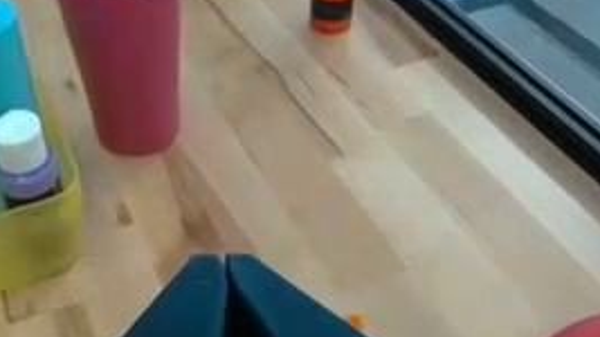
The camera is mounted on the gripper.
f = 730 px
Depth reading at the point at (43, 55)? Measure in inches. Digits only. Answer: 22.1
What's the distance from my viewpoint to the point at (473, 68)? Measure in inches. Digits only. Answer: 22.0
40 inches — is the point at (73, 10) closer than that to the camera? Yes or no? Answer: yes
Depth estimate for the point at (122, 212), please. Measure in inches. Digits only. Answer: 17.5
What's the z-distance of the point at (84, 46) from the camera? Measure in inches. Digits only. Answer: 16.4
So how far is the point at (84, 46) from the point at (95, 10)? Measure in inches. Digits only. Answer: 1.3
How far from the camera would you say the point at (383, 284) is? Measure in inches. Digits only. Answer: 16.4
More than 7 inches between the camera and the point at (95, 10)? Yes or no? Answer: yes
